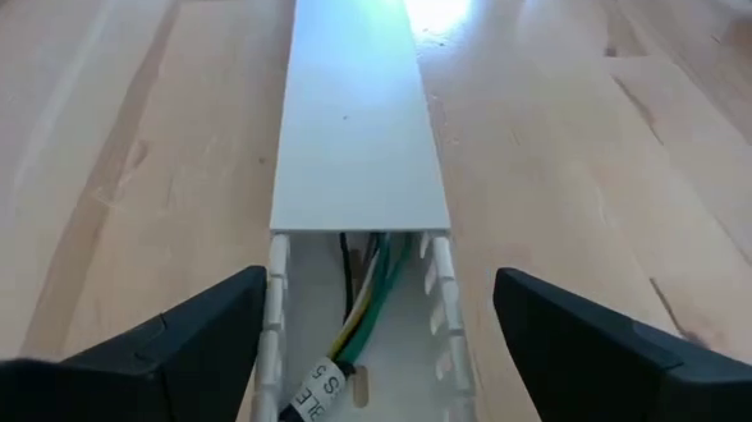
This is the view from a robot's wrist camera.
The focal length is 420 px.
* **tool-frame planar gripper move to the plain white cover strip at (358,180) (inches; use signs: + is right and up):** [0, 1]
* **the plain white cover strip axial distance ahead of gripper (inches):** 1
